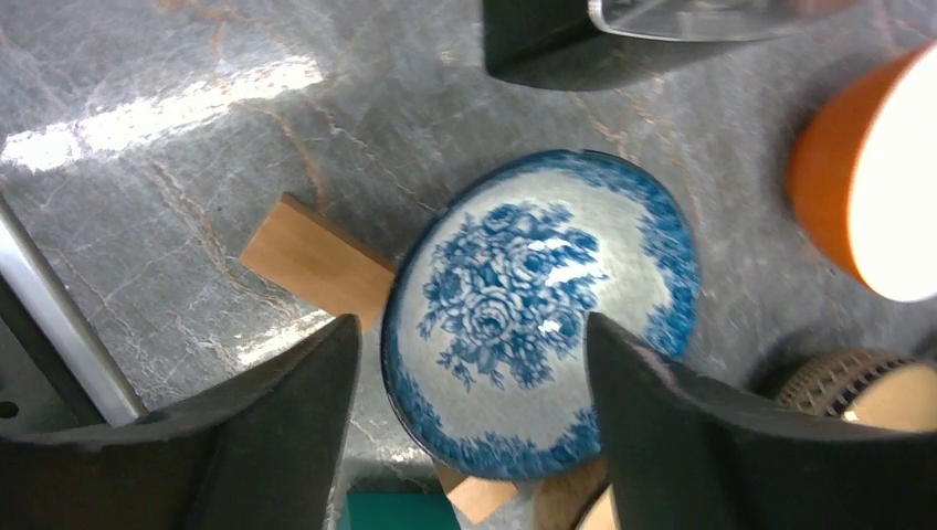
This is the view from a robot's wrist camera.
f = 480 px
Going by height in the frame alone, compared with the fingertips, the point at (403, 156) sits higher.
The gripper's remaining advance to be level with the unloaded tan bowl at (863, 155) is 7.3 centimeters.
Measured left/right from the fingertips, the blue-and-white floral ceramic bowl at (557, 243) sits 3.4 centimeters to the right.
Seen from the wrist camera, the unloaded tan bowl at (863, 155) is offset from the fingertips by 15.7 centimeters to the right.
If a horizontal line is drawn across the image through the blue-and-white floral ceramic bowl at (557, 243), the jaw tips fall below it.
